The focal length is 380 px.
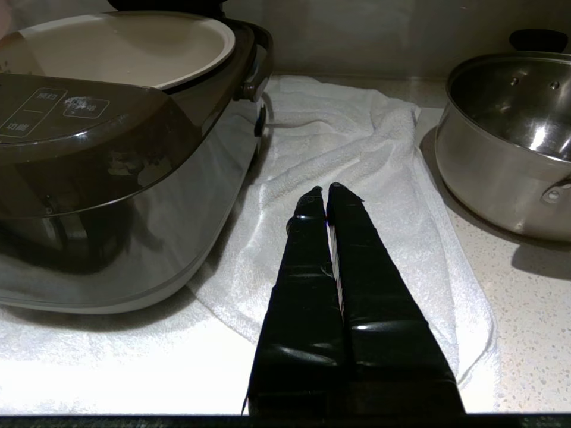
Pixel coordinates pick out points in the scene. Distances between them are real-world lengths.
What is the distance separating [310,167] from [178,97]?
21.3 centimetres

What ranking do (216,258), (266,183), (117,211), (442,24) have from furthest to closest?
(442,24) > (266,183) > (216,258) > (117,211)

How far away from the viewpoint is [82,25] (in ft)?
1.428

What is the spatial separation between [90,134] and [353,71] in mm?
501

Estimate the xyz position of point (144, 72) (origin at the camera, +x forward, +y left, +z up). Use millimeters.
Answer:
(477, 174, 175)

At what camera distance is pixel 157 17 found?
447 millimetres

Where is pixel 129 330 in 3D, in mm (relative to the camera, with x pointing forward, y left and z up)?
(334, 135, -102)

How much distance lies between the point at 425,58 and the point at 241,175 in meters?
0.389

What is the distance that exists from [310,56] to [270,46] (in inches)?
8.35

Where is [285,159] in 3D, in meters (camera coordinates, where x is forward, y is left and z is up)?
(0.493, 0.000, 0.070)

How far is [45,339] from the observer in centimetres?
33.3

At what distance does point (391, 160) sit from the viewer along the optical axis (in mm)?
490

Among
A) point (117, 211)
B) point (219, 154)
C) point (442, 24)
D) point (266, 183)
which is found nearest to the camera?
point (117, 211)

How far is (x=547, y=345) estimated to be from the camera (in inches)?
13.02

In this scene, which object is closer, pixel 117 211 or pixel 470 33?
pixel 117 211

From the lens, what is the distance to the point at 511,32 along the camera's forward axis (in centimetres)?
54.6

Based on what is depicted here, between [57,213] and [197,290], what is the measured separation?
16.0 cm

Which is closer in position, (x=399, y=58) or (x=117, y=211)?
(x=117, y=211)

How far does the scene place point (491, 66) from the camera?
48.0 cm

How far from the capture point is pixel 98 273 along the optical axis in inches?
10.34

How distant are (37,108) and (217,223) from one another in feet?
0.512

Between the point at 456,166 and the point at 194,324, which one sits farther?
the point at 456,166

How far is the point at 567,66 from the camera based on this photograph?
468 mm
